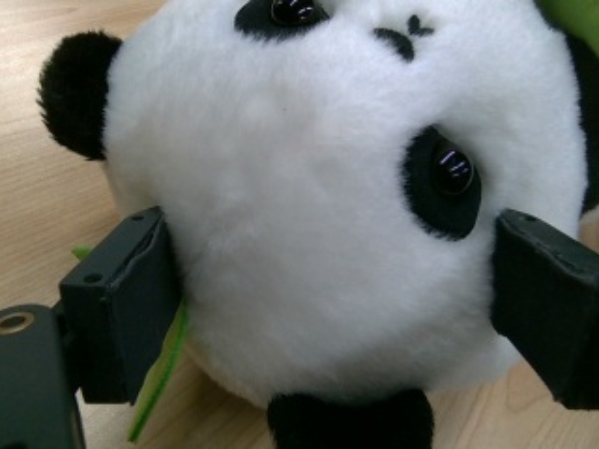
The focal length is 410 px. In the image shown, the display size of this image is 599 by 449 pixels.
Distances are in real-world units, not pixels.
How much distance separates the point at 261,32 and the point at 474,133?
0.046m

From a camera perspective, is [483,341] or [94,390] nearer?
[94,390]

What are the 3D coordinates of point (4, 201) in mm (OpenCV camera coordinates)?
(-107, -9, 142)

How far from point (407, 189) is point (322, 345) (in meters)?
0.034

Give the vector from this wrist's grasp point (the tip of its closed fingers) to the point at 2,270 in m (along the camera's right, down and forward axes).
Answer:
(-0.103, 0.013, 0.017)

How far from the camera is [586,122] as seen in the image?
8.8 cm

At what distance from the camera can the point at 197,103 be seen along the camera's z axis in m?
0.081

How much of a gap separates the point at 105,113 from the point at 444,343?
3.56 inches

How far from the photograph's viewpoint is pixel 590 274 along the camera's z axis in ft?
0.202

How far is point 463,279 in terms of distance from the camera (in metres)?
0.080

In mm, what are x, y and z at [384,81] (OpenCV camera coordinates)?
(15, -26, 74)

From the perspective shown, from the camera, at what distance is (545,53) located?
0.274 ft

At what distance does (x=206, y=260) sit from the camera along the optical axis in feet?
0.279

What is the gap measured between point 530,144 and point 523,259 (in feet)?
0.083

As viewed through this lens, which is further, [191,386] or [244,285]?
[191,386]

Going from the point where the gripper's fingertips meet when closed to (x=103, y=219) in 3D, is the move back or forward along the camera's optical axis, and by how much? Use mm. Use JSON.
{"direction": "forward", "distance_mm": 38}

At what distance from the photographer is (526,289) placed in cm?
7.3

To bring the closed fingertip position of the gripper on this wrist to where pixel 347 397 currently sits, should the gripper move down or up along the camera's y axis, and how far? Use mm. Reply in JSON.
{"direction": "down", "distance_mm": 33}

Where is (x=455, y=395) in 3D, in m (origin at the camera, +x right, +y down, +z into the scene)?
(0.058, 0.064, 0.152)

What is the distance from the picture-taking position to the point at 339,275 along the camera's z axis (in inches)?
2.99

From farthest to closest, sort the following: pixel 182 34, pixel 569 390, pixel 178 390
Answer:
1. pixel 178 390
2. pixel 182 34
3. pixel 569 390

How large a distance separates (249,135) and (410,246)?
3.7 cm

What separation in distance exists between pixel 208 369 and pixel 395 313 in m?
0.049

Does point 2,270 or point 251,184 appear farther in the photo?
point 2,270

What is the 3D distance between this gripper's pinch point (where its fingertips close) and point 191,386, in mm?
65

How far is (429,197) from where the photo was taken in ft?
0.253

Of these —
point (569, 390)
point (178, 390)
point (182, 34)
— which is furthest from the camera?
point (178, 390)
